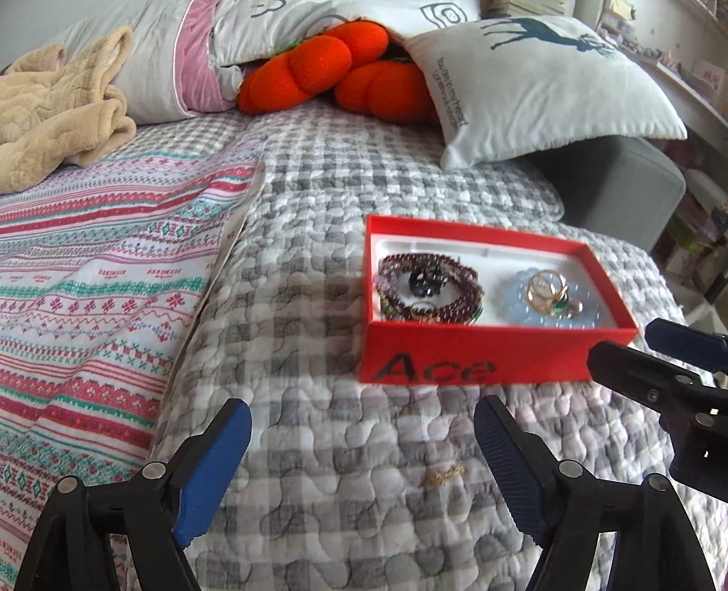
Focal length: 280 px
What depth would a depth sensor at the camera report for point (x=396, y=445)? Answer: 170 mm
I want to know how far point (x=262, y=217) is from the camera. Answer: 315 mm
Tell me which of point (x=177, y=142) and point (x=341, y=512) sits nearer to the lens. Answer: Point (x=341, y=512)
